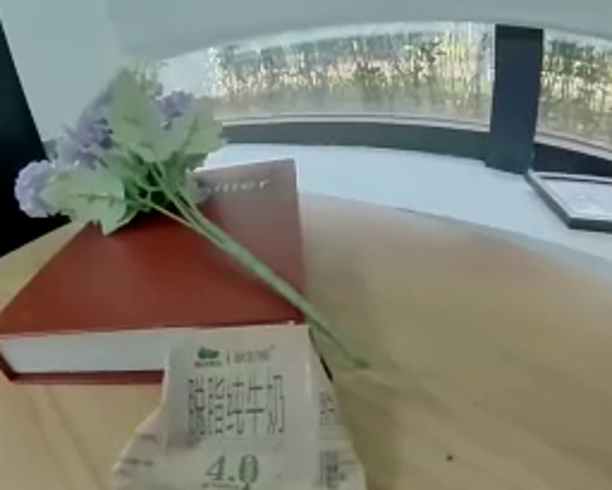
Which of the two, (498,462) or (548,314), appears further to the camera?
(548,314)

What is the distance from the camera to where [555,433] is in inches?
4.98

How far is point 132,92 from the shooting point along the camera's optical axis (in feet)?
0.736

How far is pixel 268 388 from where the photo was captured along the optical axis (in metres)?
0.115

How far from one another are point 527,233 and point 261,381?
0.443 meters

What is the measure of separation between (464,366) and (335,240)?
0.141 m

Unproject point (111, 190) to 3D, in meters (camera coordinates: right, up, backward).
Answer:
(-0.123, 0.041, -0.220)

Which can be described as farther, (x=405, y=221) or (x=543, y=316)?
(x=405, y=221)

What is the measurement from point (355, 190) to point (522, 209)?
0.241 m

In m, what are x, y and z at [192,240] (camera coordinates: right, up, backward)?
(-0.066, 0.005, -0.209)

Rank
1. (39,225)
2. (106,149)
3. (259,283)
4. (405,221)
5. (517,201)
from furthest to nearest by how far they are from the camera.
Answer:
(517,201) → (39,225) → (405,221) → (106,149) → (259,283)

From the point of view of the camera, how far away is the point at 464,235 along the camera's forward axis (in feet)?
0.921

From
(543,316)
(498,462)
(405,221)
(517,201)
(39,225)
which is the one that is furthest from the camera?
(517,201)

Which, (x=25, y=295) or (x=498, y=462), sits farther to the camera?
(x=25, y=295)

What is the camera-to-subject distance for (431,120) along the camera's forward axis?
754mm

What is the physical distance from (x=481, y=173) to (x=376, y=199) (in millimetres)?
229

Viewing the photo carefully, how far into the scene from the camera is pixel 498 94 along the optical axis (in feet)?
2.008

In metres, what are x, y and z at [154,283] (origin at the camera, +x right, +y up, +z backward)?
(-0.074, -0.016, -0.169)

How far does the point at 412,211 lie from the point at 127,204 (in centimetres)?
38.2

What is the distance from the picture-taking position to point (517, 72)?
577mm

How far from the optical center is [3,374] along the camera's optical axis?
0.157 m

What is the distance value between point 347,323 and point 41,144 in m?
0.515

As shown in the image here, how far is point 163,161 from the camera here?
0.218 metres
